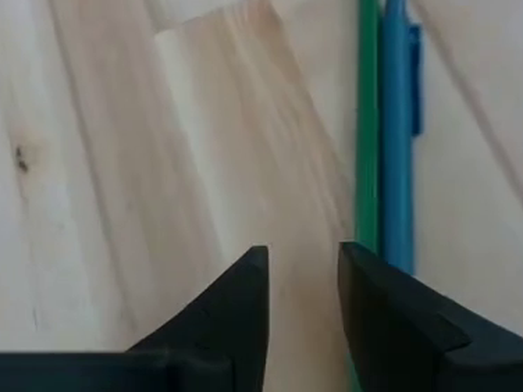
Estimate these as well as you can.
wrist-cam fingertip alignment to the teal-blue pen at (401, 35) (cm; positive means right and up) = (3.5, 5.1)
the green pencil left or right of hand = right
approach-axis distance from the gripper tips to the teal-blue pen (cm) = 5.4
